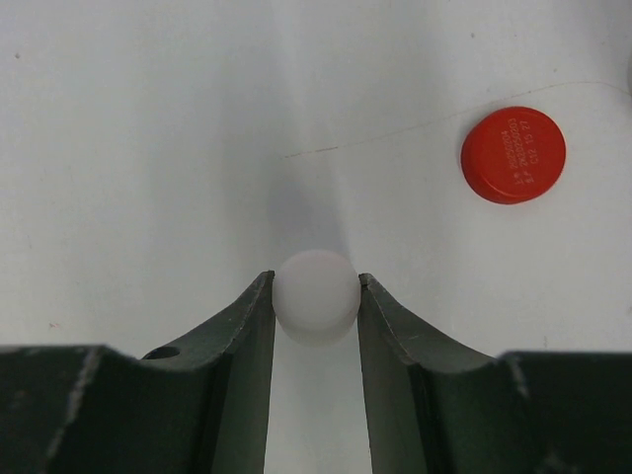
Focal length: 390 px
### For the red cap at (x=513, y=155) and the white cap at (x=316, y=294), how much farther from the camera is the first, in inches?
0.9

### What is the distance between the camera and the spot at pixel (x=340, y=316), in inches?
5.3

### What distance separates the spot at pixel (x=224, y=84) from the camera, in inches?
7.0

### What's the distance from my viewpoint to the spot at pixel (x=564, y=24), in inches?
6.6

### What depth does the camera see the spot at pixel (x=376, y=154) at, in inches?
6.8

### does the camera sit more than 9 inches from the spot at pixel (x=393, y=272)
No

